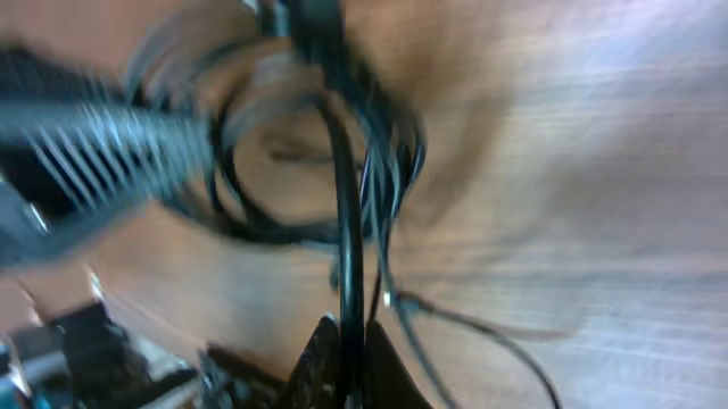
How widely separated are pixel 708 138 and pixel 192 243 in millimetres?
499

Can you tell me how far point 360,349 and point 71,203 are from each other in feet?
0.379

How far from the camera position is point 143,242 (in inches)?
22.62

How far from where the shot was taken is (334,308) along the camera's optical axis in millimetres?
351

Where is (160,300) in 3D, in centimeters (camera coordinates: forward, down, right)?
(59.4, 15.8, -32.4)

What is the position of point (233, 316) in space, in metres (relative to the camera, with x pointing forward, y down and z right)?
(0.468, 0.144, -0.162)

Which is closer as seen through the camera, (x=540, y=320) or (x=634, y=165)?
(x=634, y=165)

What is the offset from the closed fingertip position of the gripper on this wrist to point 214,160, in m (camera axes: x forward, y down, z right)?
(0.034, -0.050, -0.051)

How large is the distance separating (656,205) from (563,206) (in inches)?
1.68

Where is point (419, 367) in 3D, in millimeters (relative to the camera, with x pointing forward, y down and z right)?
(308, 138, 49)

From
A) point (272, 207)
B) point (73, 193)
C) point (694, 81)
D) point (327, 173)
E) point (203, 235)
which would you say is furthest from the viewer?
point (203, 235)

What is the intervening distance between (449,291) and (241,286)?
268 mm

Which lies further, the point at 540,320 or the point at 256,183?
the point at 256,183

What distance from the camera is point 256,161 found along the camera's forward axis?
363mm

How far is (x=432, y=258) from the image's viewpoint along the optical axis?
274 millimetres

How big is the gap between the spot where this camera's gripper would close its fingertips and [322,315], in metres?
0.283

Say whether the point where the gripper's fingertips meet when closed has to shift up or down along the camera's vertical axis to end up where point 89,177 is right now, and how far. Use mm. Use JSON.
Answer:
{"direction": "up", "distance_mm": 43}

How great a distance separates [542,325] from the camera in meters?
0.239

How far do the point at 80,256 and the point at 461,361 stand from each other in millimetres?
825

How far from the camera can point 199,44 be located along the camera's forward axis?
0.369m

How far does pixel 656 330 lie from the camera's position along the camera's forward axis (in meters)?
0.202

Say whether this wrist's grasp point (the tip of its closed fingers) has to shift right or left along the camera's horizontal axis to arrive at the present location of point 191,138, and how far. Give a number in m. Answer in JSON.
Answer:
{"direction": "left", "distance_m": 0.056}

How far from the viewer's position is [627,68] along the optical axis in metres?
0.181

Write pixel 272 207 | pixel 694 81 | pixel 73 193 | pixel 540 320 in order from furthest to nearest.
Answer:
pixel 272 207 > pixel 540 320 > pixel 694 81 > pixel 73 193

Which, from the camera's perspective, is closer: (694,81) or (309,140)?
(694,81)

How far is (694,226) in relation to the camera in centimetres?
18.1
